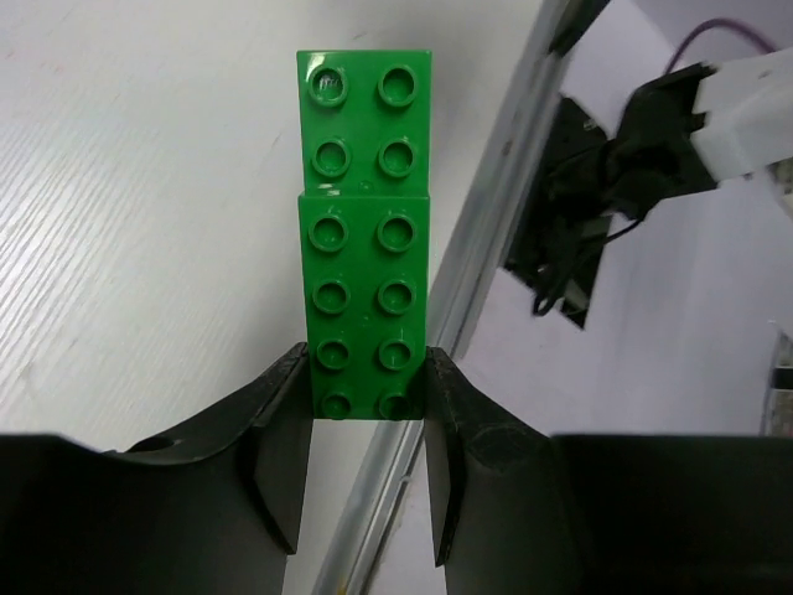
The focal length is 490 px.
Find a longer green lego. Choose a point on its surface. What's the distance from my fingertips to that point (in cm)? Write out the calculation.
Where the fingertips would meet: pixel (369, 357), depth ≈ 14.9 cm
Longer green lego: pixel (364, 99), depth ≈ 11.6 cm
Forward = object depth − fingertip depth = 11.6 − 14.9 = -3.3 cm
Right of the fingertips ≈ 0.0 cm
Down from the fingertips ≈ -6.5 cm
Straight-line distance = √(forward² + right² + down²) = √((-3.3)² + 0.0² + (-6.5)²) = 7.3 cm
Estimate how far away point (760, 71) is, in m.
0.297
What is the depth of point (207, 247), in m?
0.305
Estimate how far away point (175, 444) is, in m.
0.074
